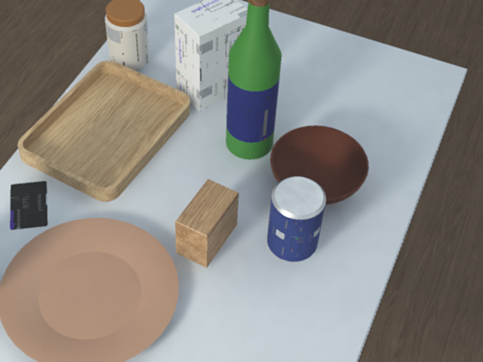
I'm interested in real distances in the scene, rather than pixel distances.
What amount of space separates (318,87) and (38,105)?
1.06 metres

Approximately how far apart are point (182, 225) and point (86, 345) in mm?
202

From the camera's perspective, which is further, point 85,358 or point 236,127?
point 236,127

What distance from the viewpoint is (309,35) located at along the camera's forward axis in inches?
59.20

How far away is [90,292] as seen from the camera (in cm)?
114.0

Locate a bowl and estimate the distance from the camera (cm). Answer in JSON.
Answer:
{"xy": [321, 160], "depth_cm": 130.7}

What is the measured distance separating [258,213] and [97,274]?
0.25 m

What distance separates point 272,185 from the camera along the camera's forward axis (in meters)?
1.28

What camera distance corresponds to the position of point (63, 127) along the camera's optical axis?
133.3cm

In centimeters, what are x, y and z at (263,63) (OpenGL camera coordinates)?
(3.1, 16.4, -116.1)

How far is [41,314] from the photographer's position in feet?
3.66

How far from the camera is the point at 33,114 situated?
2.21m

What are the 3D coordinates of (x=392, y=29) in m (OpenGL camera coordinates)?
(0.453, 0.455, -2.489)

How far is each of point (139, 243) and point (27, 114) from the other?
114.2cm

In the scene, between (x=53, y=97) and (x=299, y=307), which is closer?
(x=299, y=307)

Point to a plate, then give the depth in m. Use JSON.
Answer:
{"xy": [88, 292], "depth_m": 1.139}

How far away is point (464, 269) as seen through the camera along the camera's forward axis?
1949 mm

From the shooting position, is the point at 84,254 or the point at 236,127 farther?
the point at 236,127

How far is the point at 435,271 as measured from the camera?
1.94 m
